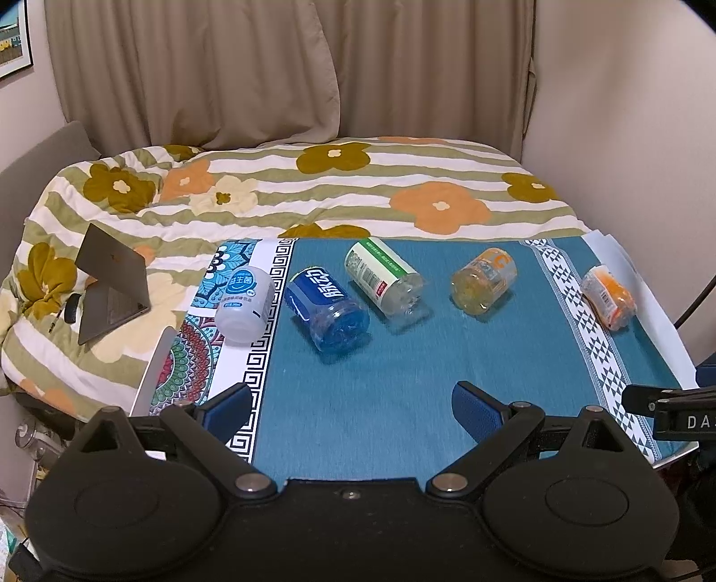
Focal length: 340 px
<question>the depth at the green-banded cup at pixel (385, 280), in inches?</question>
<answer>I'd estimate 14.5 in.</answer>
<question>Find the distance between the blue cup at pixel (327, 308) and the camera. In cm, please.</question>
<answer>33.7 cm or so.</answer>
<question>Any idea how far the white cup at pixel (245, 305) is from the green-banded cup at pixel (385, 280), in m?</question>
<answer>Roughly 0.156 m in a straight line.</answer>
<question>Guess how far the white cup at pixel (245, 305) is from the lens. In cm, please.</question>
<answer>It's 34.8 cm away.</answer>
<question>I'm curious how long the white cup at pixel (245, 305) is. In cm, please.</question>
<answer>Estimated 9.6 cm.</answer>
